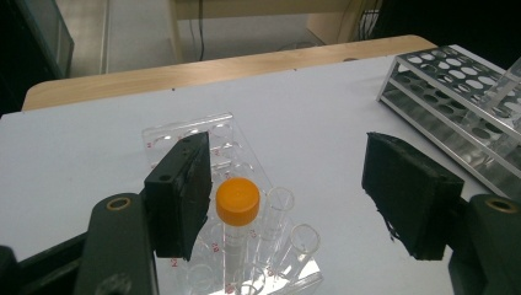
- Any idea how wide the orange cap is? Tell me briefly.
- To grasp the orange cap, the gripper must open about 19 millimeters.
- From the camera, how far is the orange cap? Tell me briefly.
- In camera coordinates, the orange cap has a depth of 123 millimeters.
